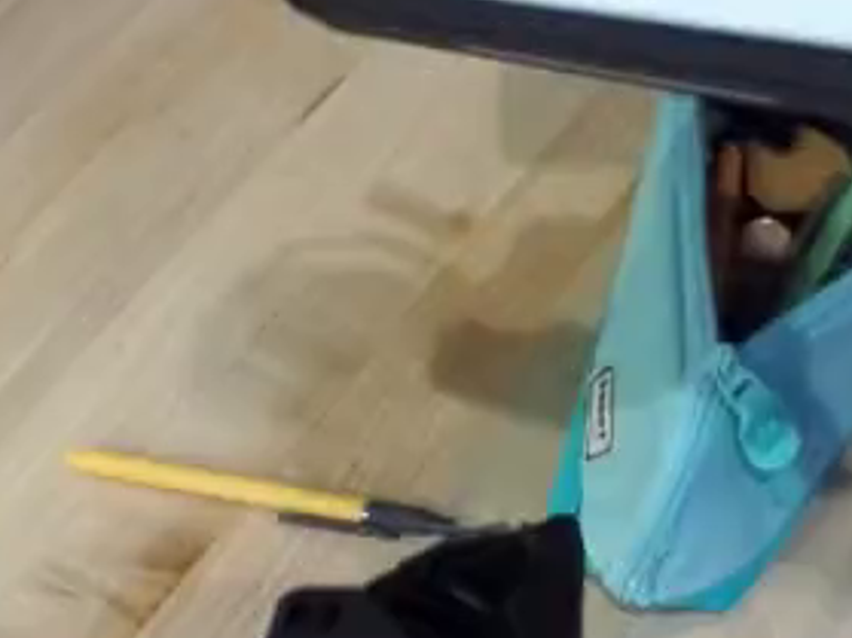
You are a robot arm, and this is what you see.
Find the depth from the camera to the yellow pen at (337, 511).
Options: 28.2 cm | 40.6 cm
40.6 cm
